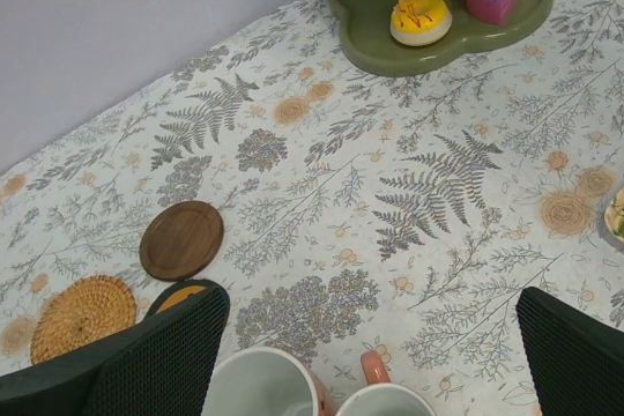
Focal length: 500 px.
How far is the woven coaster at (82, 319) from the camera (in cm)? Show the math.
Real size ~ 10.2 cm
Edge pixels: (34, 332), (130, 293)
Apparent size = sqrt((130 - 34)**2 + (332 - 293)**2) = 104 px
Distance = focal length * real size / apparent size = 500 * 10.2 / 104 = 49.0 cm
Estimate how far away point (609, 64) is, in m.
0.497
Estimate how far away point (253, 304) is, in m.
0.447
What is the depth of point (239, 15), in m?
0.646
